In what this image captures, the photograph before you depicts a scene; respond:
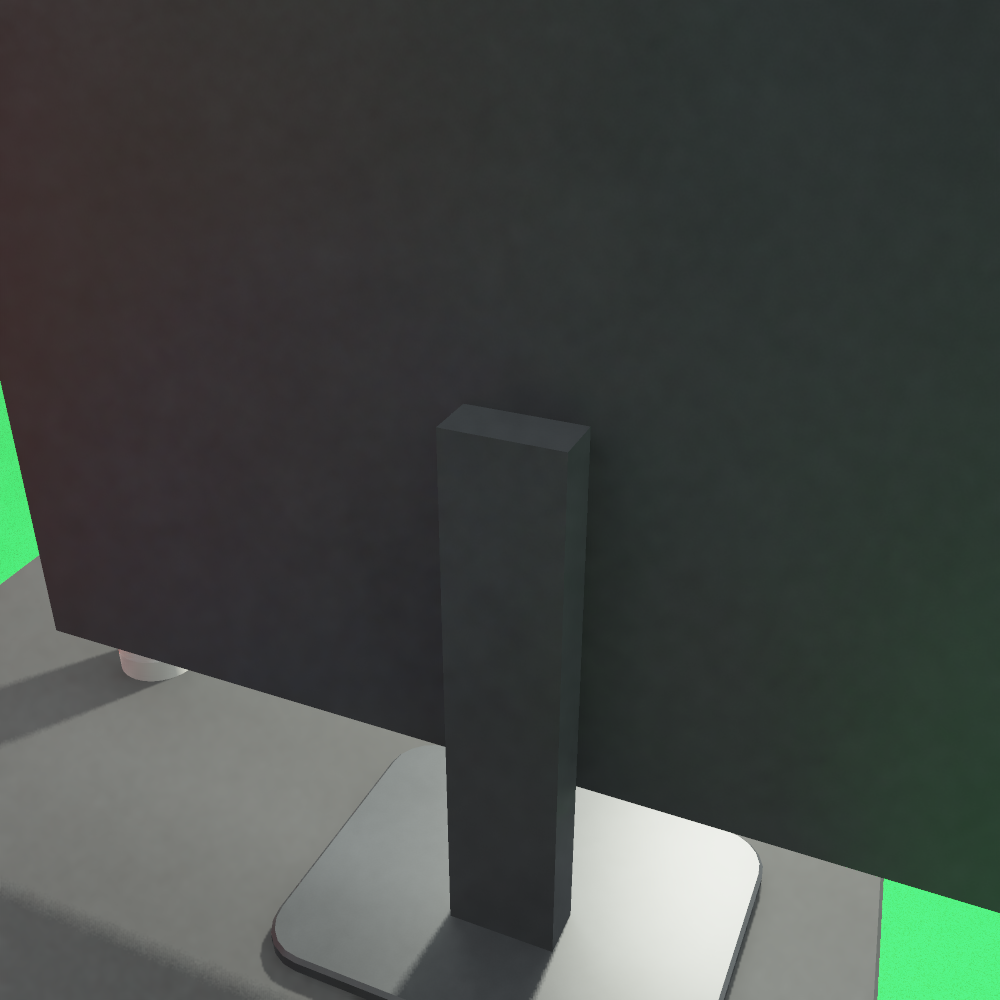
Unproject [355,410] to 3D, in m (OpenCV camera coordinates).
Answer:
(-0.062, -0.038, 0.493)

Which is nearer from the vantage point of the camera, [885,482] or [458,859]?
[885,482]

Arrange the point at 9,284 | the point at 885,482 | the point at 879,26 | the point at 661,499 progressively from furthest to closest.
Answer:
the point at 9,284
the point at 661,499
the point at 885,482
the point at 879,26

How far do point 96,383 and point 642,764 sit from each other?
12.33 inches

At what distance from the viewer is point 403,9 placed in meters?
0.405

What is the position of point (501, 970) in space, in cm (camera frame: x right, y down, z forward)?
(0.1, 22.5, 54.7)

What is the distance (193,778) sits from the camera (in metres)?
0.678

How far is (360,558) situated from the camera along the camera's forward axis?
0.530m

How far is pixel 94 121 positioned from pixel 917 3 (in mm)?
327

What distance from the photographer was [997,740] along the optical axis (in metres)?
0.437

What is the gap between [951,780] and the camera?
453 mm

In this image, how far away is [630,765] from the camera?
0.518 meters

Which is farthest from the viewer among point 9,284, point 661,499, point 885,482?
point 9,284

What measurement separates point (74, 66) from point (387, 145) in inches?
5.80

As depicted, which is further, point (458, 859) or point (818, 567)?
point (458, 859)

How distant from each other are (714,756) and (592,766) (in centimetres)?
6.1

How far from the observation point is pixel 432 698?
0.551m

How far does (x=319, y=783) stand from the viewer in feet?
2.211

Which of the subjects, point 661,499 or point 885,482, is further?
point 661,499

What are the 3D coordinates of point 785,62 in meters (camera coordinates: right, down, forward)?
(0.090, -0.138, 0.362)

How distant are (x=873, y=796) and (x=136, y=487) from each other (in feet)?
1.219

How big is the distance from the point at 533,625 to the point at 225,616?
192mm

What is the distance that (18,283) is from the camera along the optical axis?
541 mm
